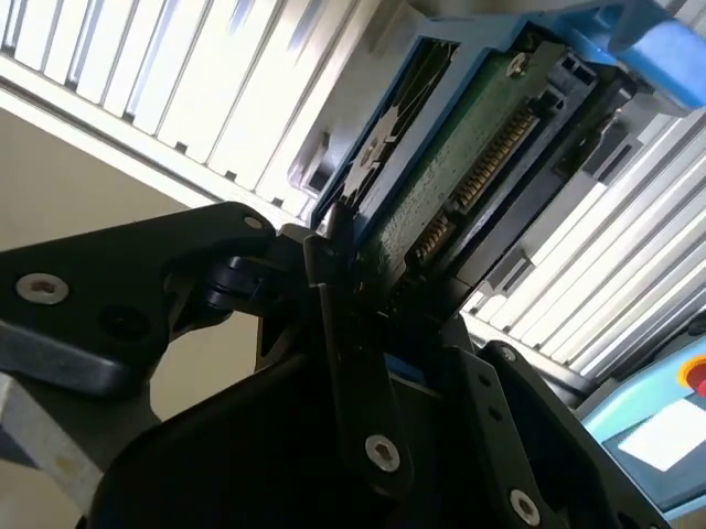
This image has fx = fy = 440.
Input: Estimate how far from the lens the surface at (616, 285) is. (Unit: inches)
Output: 14.8 inches
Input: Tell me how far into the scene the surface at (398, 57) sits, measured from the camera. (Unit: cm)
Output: 28.4 centimetres
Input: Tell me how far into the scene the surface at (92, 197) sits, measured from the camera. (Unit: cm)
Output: 34.1 centimetres
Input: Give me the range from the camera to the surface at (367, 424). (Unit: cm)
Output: 7.0 centimetres
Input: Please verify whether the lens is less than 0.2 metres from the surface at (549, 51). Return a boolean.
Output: true
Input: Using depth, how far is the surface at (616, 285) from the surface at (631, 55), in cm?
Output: 35.4 centimetres
